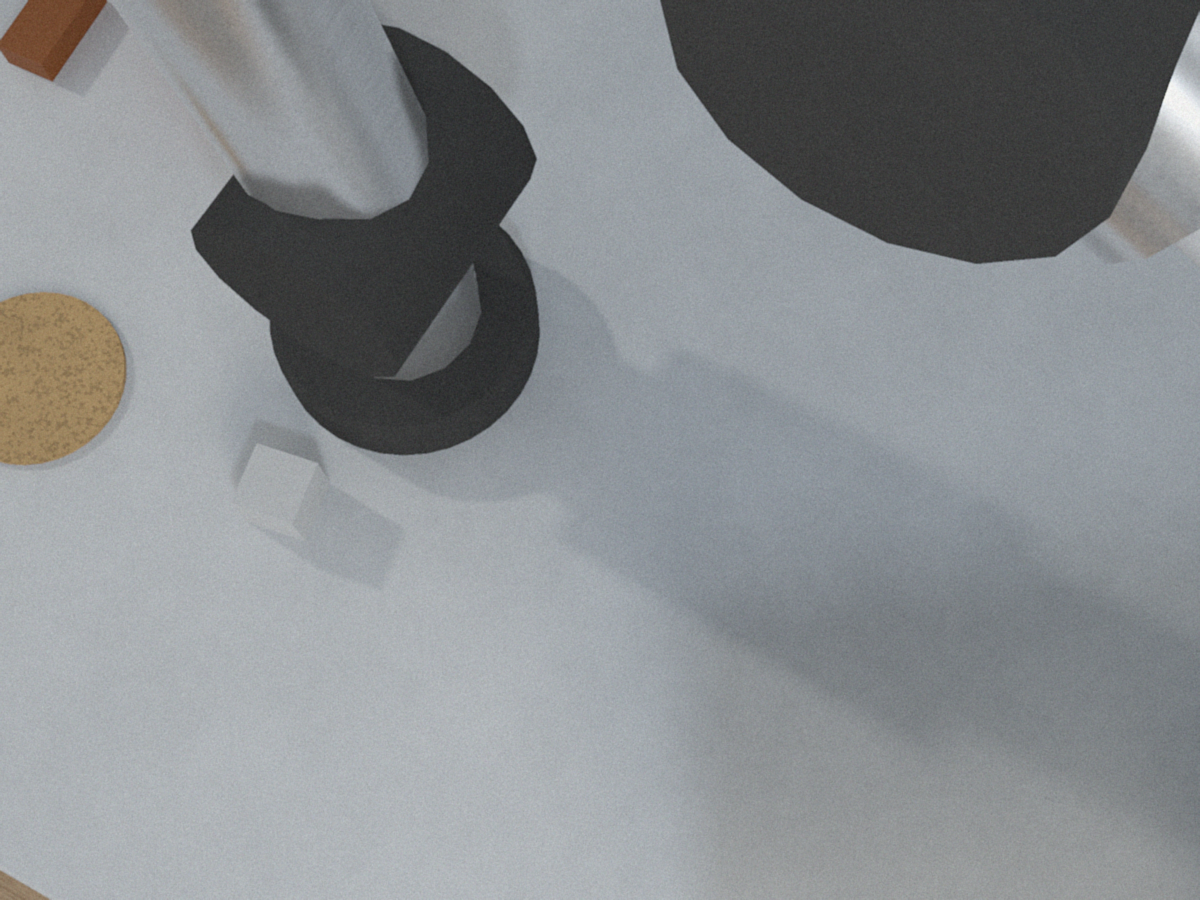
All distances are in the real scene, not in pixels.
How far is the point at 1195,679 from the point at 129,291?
0.564 meters

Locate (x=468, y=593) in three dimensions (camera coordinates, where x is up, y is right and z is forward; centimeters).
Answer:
(-6.9, -6.4, 71.2)

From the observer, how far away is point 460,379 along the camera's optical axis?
0.711 meters

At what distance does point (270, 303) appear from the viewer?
0.628 metres

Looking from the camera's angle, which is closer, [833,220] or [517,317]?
[517,317]

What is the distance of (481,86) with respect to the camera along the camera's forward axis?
0.594m

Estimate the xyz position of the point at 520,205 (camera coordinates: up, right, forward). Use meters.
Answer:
(0.130, -0.042, 0.781)

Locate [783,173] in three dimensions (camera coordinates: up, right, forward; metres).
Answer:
(0.064, 0.042, 0.339)

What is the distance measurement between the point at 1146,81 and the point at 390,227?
35.7 centimetres

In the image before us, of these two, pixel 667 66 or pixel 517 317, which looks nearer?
pixel 517 317

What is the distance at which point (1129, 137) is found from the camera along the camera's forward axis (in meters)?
0.270

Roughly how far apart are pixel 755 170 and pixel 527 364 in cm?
17.0

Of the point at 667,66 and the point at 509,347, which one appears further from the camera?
the point at 667,66

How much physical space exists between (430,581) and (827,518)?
19.6 centimetres

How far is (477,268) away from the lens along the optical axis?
0.730m

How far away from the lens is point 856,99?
0.299m

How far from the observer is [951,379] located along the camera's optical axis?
74.6 centimetres

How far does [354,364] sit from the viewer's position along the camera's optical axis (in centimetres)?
64.0

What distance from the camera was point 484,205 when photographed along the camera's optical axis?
0.609 m

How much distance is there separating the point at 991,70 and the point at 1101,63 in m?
0.020

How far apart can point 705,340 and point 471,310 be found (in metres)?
0.128
